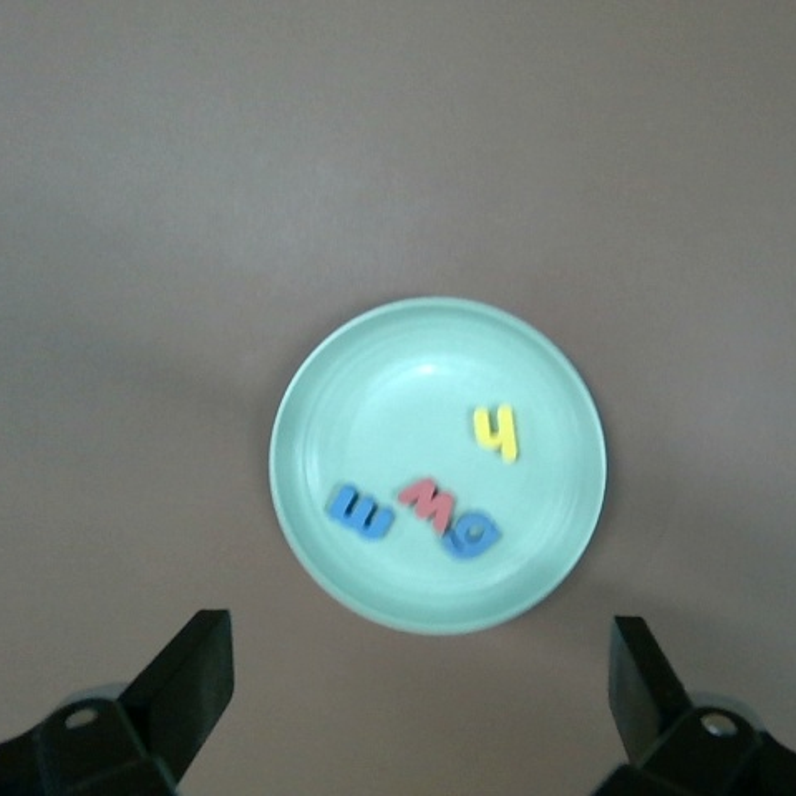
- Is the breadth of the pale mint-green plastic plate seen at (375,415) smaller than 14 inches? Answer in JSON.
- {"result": true}
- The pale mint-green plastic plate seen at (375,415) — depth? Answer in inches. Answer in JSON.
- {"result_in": 15.8}
